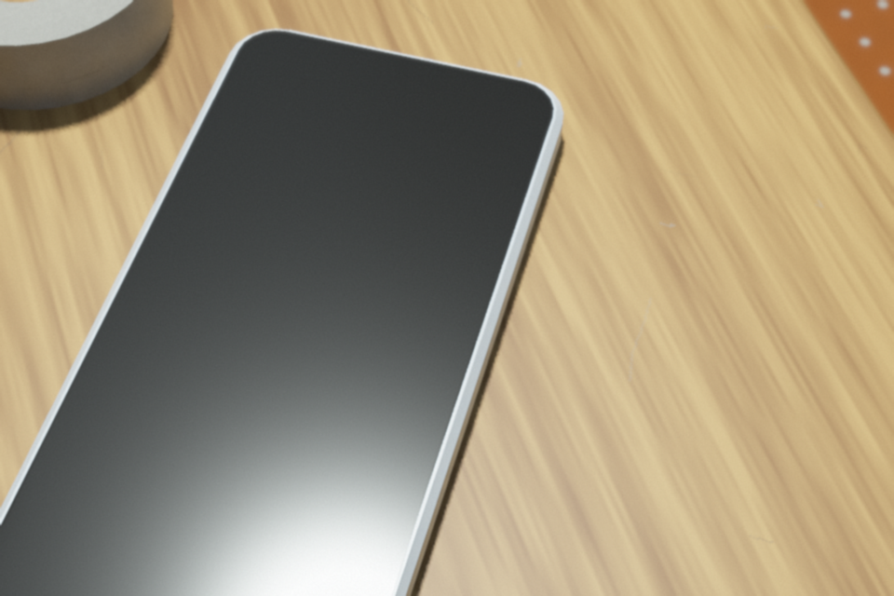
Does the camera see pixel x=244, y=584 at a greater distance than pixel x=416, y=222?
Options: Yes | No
No
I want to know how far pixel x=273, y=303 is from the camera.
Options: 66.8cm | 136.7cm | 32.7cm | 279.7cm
32.7cm
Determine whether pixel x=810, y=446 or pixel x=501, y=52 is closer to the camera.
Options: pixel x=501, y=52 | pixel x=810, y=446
pixel x=810, y=446
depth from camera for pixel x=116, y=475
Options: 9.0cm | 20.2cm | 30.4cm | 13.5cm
30.4cm
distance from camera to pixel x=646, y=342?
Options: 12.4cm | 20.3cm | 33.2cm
33.2cm
